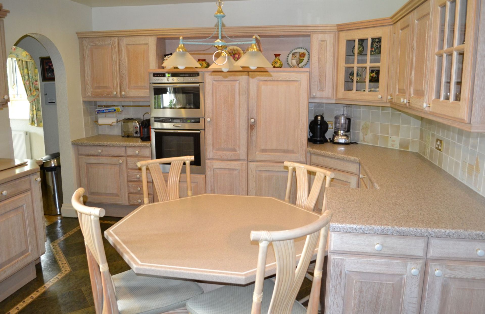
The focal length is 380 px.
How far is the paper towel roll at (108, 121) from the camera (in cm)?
457.4
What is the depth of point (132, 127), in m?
4.46
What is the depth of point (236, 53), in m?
3.96
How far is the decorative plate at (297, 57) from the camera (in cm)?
409.0
